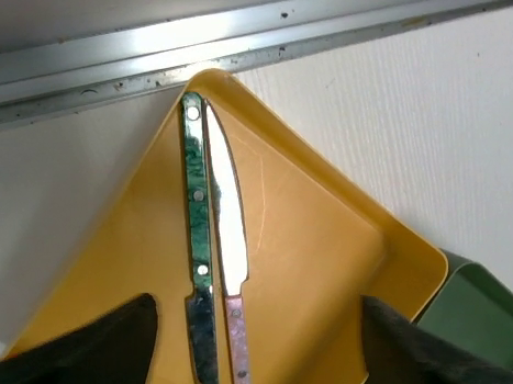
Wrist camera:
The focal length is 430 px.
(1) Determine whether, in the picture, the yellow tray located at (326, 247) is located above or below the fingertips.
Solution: In the picture, the yellow tray located at (326, 247) is above the fingertips.
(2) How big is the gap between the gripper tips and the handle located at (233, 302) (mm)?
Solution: Estimated at 132 mm.
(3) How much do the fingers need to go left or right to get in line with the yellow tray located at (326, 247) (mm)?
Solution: It's 41 mm to the right.
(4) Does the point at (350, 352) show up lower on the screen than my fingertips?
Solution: Yes.
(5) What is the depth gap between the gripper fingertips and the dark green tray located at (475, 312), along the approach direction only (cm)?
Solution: The dark green tray located at (475, 312): 10.6 cm.
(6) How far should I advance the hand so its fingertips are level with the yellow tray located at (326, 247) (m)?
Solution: Close to 0.110 m.
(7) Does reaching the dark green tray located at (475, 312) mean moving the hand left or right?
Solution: It's right for the dark green tray located at (475, 312).
